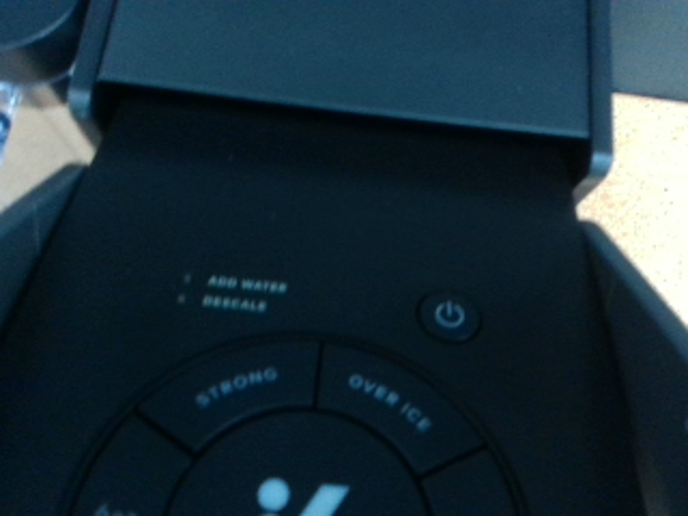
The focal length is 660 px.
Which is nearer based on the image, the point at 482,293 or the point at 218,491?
the point at 218,491

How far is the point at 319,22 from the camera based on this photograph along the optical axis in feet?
0.507

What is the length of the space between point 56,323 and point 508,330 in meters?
0.083

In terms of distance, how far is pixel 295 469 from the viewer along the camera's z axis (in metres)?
0.111

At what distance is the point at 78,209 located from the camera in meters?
0.130

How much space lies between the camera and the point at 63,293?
0.401 ft

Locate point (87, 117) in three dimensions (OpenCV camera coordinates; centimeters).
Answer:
(-5.9, -3.1, 14.6)

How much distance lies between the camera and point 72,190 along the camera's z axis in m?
0.131

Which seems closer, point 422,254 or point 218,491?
point 218,491

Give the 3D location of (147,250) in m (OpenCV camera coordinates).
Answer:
(-0.040, -0.001, 0.127)

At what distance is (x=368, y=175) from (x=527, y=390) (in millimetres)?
54

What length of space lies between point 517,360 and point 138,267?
0.241 feet

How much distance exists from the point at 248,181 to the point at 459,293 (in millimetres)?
49

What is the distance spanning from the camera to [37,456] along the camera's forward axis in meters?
0.108

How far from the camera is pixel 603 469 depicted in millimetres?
117

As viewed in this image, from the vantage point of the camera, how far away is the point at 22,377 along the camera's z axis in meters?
0.114

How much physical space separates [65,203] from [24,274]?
16 millimetres

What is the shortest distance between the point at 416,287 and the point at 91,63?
0.087 meters

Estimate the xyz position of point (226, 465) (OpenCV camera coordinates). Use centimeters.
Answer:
(-2.1, 3.5, 11.0)

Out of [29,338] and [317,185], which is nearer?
[29,338]

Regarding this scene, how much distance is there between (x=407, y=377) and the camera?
12.1 cm
